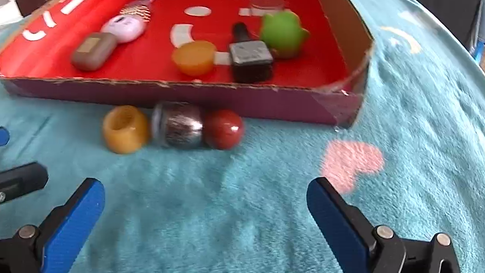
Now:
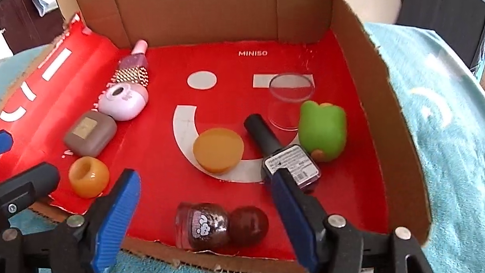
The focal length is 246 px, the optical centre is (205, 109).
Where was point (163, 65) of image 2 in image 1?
[166, 4]
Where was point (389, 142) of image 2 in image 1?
[341, 21]
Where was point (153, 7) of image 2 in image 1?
out of view
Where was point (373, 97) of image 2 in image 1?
[331, 2]
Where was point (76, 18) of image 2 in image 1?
out of view
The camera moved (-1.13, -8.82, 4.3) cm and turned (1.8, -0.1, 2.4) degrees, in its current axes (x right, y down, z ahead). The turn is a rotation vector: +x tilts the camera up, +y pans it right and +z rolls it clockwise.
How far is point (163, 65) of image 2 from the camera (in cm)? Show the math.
Match in image 1: (166, 4)
Lens distortion: too large to triangulate
Estimated depth ≈ 30.4 cm
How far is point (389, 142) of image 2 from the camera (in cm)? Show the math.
Match in image 1: (341, 21)
Lens distortion: too large to triangulate
Estimated depth ≈ 12.0 cm
